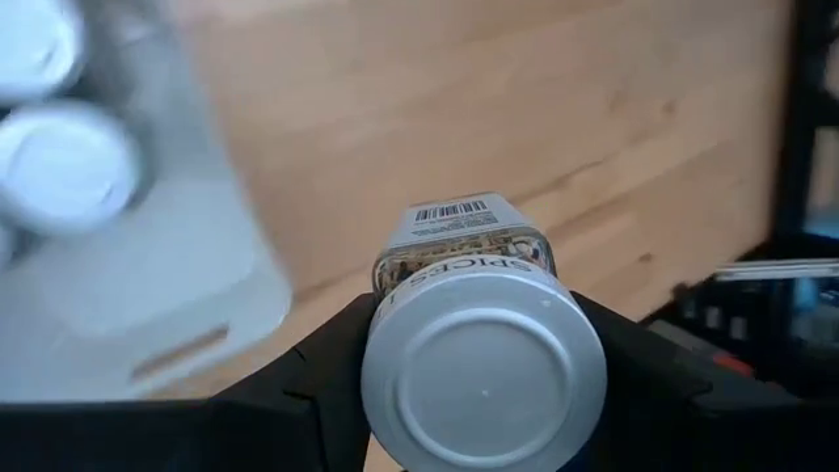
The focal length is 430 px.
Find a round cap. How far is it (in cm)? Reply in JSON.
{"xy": [485, 369], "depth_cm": 7.4}
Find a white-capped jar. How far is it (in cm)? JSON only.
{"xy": [42, 24], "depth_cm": 14.8}
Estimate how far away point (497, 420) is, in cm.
7.6
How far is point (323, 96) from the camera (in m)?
0.299
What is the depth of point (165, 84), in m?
0.254
